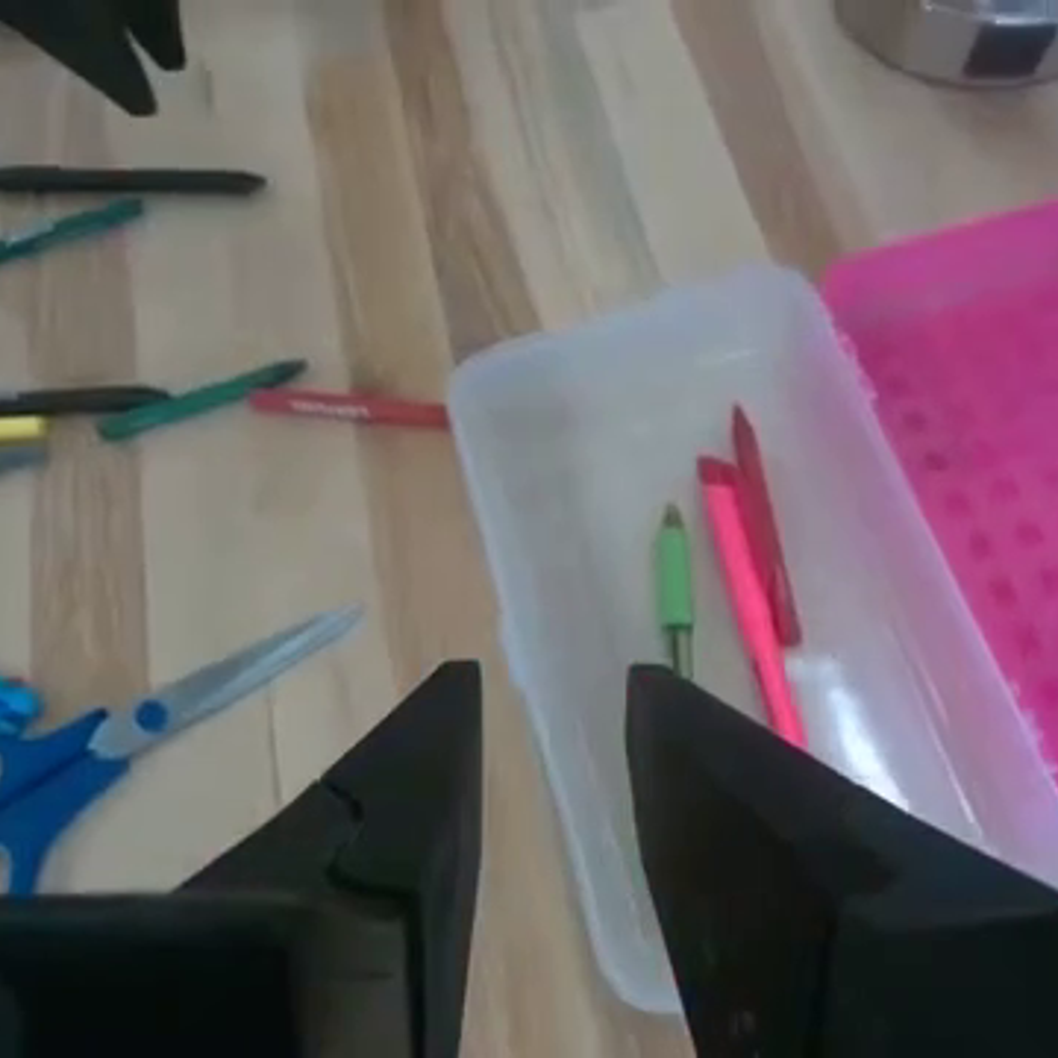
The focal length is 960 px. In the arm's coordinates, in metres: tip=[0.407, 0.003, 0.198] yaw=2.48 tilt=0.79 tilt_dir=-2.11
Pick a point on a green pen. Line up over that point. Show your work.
Green pen: at (198, 401)
Where the gripper would land: (580, 861)
Offset right in the picture ≈ -0.143 m
Offset up in the picture ≈ 0.179 m
Picture right, in the arm's axes = (cos(yaw), sin(yaw)) = (cos(2.48), sin(2.48)) = (-0.789, 0.614)
Picture up, in the arm's axes = (-sin(yaw), cos(yaw)) = (-0.614, -0.789)
Move = offset right × picture right + offset up × picture up = -0.143 × (-0.789, 0.614) + 0.179 × (-0.614, -0.789) = (0.003, -0.229) m
New position = tip + move = (0.407, 0.003) + (0.003, -0.229) = (0.410, -0.226) m
Distance to move = √(0.003² + (-0.229)²) = 0.229 m
Lined up to begin with (within 0.02 m)? 0.229 ≥ 0.02, so no
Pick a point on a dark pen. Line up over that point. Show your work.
Dark pen: at (92, 398)
Where the gripper would land: (580, 861)
Offset right in the picture ≈ -0.188 m
Offset up in the picture ≈ 0.183 m
Picture right, in the arm's axes = (cos(yaw), sin(yaw)) = (cos(2.48), sin(2.48)) = (-0.789, 0.614)
Picture up, in the arm's axes = (-sin(yaw), cos(yaw)) = (-0.614, -0.789)
Move = offset right × picture right + offset up × picture up = -0.188 × (-0.789, 0.614) + 0.183 × (-0.614, -0.789) = (0.036, -0.260) m
New position = tip + move = (0.407, 0.003) + (0.036, -0.260) = (0.443, -0.257) m
Distance to move = √(0.036² + (-0.260)²) = 0.262 m
Lined up to begin with (within 0.02 m)? 0.262 ≥ 0.02, so no
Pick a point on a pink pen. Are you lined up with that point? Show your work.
Pink pen: at (718, 474)
Where the gripper would land: (580, 861)
Offset right in the picture ≈ 0.054 m
Offset up in the picture ≈ 0.127 m
Picture right, in the arm's axes = (cos(yaw), sin(yaw)) = (cos(2.48), sin(2.48)) = (-0.789, 0.614)
Picture up, in the arm's axes = (-sin(yaw), cos(yaw)) = (-0.614, -0.789)
Move = offset right × picture right + offset up × picture up = 0.054 × (-0.789, 0.614) + 0.127 × (-0.614, -0.789) = (-0.121, -0.067) m
New position = tip + move = (0.407, 0.003) + (-0.121, -0.067) = (0.286, -0.064) m
Distance to move = √((-0.121)² + (-0.067)²) = 0.138 m
Lined up (within 0.02 m)? 0.138 ≥ 0.02, so no
